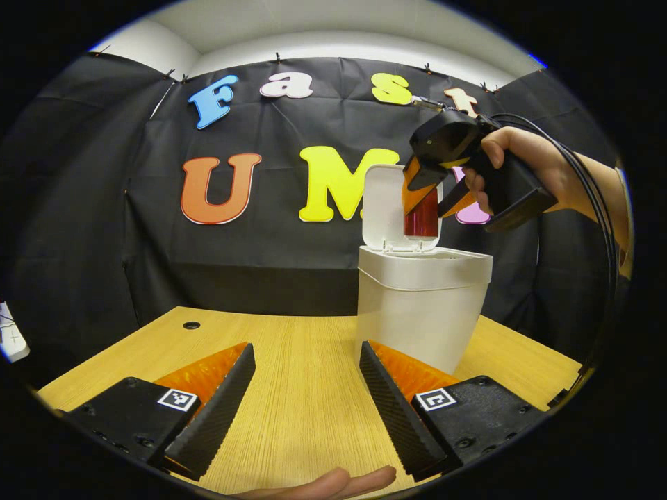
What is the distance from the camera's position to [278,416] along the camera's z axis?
0.232m

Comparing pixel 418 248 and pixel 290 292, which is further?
pixel 290 292

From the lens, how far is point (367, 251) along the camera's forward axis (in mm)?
348

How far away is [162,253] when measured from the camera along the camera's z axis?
0.591 meters

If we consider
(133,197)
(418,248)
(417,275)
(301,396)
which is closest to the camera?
(417,275)

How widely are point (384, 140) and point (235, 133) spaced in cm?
54.0

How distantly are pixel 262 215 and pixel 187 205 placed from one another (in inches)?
10.66

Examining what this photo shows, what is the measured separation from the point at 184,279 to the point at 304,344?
0.472 meters

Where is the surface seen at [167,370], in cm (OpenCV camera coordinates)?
(-30.9, 26.0, 27.1)

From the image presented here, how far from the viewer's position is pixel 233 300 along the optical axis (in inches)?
25.60

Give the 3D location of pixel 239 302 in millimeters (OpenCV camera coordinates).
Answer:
(-302, 193, 653)

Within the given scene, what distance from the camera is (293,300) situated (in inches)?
26.59

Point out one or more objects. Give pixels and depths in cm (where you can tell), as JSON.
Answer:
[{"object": "red pop can", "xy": [421, 217]}, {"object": "wooden desktop", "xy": [301, 389], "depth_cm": 30.9}, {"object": "white garbage bin", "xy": [419, 305], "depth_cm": 25.1}]

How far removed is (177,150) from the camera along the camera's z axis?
59.0 centimetres

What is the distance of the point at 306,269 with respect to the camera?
0.676 m

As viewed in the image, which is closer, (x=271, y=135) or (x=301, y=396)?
(x=301, y=396)

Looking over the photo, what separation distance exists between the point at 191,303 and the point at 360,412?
2.154 ft

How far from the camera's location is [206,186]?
2.050ft
